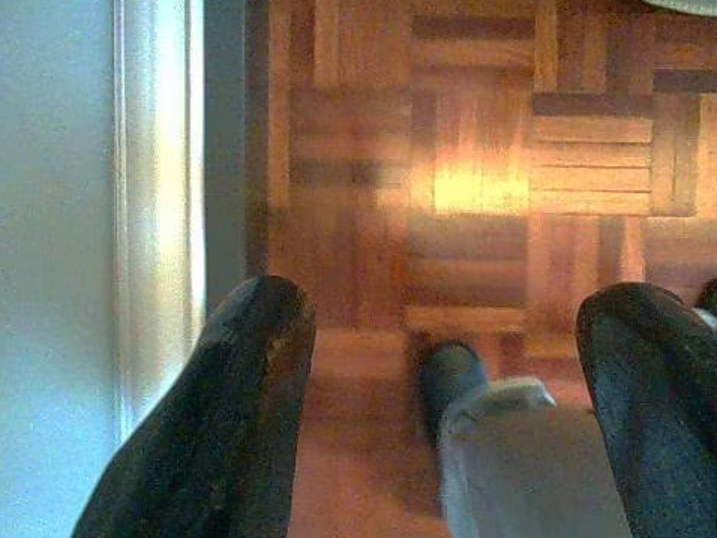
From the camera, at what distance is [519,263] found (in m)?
0.631

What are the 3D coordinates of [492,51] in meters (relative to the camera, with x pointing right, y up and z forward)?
(0.140, 0.227, 0.624)

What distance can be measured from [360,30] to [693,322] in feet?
2.003

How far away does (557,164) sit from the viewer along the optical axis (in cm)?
62.8

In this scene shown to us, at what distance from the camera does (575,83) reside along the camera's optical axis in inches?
24.32

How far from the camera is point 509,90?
0.627m

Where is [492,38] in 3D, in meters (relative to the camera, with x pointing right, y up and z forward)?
(0.140, 0.241, 0.625)

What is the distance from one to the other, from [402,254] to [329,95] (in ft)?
0.604

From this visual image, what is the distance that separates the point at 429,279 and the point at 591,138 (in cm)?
22.5

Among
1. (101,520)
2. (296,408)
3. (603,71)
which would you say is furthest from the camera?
(603,71)

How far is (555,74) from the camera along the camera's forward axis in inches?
24.37

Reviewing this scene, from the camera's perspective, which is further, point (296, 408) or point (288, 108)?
point (288, 108)

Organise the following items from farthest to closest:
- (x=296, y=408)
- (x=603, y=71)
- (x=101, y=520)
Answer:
1. (x=603, y=71)
2. (x=296, y=408)
3. (x=101, y=520)

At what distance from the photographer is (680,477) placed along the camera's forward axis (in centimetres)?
6.9

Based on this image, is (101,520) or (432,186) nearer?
(101,520)

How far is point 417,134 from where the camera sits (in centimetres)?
63.5

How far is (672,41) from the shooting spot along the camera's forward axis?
61.0 cm

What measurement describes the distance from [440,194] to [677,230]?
0.254 meters

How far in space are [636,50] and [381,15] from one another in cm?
26.9

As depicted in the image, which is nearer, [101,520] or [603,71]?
[101,520]

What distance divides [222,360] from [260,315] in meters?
0.013

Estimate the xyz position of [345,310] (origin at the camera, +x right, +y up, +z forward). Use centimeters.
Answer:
(-1.3, -4.5, 65.1)

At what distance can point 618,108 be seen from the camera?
2.022 ft
